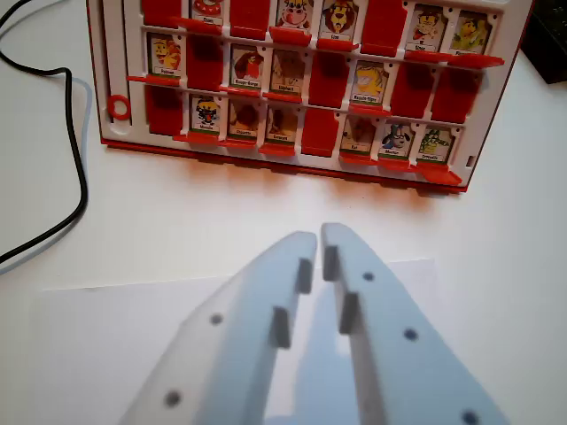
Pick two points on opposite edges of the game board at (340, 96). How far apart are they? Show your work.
Physical span: about 30.8 cm
Edges: (97, 96), (501, 96)
Span in the image = 501 - 97 = 404 px
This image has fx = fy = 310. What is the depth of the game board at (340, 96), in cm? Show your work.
Depth = focal length * physical span / span in the image = 310 * 30.8 / 404 = 23.6 cm
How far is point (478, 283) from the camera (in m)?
0.23
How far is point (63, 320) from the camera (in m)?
0.21
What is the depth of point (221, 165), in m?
0.27
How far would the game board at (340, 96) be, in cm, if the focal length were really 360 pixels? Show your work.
Depth = focal length * physical span / span in the image = 360 * 30.8 / 404 = 27.4 cm
